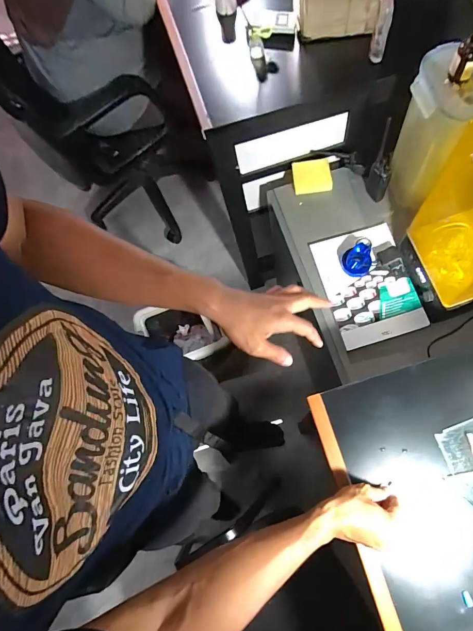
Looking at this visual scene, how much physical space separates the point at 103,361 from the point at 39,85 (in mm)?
1118

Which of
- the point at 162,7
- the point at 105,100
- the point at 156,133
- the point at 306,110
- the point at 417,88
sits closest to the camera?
the point at 417,88

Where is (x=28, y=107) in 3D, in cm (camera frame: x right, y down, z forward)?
(-48.7, -48.9, 102.5)

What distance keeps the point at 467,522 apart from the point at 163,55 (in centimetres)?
128.2

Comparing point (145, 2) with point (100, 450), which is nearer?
point (100, 450)

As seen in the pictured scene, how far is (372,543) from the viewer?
0.39 m

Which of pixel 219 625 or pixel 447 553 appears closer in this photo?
pixel 219 625

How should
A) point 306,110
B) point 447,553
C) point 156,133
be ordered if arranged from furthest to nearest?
point 156,133, point 306,110, point 447,553

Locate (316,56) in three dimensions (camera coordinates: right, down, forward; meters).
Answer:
(0.201, -0.570, 0.838)

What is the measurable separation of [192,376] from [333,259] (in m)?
0.46

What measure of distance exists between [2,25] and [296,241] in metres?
1.96

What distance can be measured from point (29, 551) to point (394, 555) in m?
0.50

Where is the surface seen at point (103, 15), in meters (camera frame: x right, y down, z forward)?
(-0.292, -0.696, 1.001)

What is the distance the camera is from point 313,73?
2.841 feet

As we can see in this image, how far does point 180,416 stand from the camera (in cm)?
53.0

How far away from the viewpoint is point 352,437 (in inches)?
20.35

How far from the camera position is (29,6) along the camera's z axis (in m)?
1.18

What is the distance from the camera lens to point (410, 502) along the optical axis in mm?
458

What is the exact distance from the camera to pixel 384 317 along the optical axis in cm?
76.4

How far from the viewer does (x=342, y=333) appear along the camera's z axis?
0.78 metres

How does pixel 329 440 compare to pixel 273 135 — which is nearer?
pixel 329 440

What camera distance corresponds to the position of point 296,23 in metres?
0.86

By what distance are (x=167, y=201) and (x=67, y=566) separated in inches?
61.60
